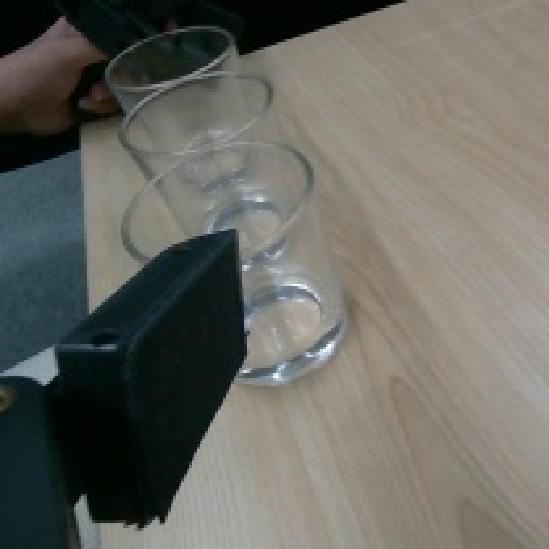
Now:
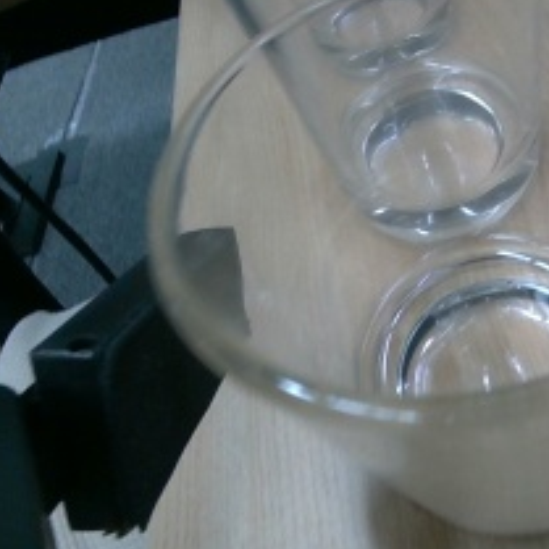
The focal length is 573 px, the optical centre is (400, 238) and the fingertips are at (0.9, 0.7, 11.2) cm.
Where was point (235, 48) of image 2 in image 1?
[136, 184]
